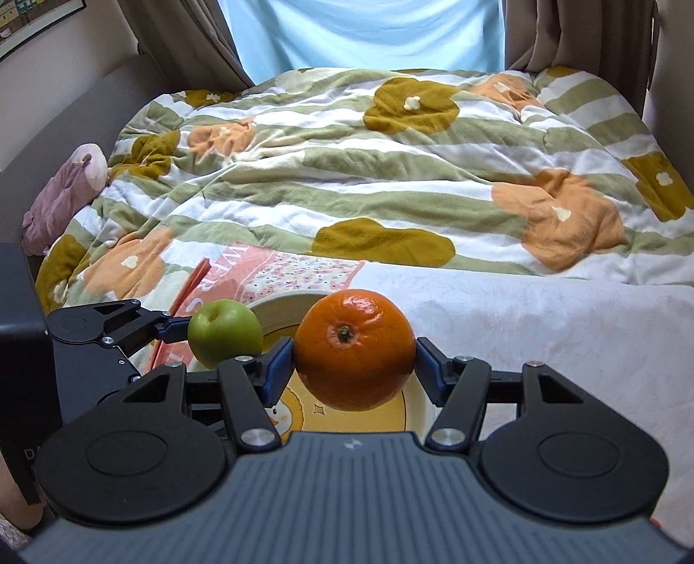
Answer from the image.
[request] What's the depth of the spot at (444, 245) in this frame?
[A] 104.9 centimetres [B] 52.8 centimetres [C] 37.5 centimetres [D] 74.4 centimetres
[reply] [B] 52.8 centimetres
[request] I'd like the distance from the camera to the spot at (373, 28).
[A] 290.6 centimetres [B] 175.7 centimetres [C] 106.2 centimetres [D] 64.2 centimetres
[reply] [C] 106.2 centimetres
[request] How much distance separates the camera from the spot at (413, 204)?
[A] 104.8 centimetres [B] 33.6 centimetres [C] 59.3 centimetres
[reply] [C] 59.3 centimetres
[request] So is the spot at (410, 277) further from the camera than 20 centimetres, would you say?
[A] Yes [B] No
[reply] [A] Yes
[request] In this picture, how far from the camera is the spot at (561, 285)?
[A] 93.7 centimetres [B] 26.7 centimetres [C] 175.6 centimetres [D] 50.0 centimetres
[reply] [B] 26.7 centimetres
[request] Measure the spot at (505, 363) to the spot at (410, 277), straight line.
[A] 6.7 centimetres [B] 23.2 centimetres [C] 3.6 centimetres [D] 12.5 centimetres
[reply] [D] 12.5 centimetres
